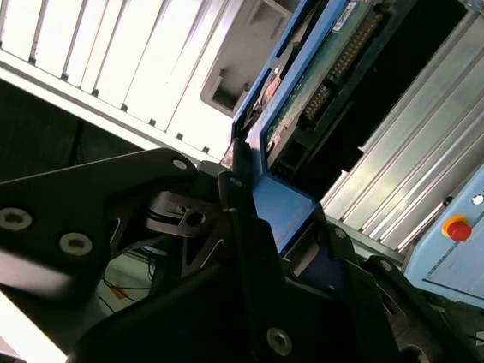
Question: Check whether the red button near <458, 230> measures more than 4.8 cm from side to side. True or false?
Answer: False.

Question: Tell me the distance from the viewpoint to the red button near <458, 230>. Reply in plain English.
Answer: Roughly 47.3 cm from the viewpoint.

